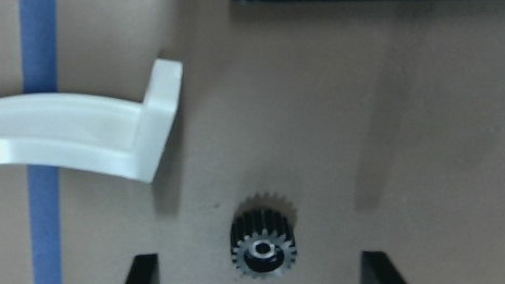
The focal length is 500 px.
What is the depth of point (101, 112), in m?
0.142
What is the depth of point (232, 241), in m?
0.165
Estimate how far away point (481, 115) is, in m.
0.153
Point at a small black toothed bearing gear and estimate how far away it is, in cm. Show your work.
Location: (263, 247)
Endpoints: (263, 208), (263, 278)
Apparent size = 278 - 208 = 70 px
Physical size ≈ 2.2 cm
Distance = focal length · physical size / apparent size = 500 · 2.2 / 70 = 15.7 cm
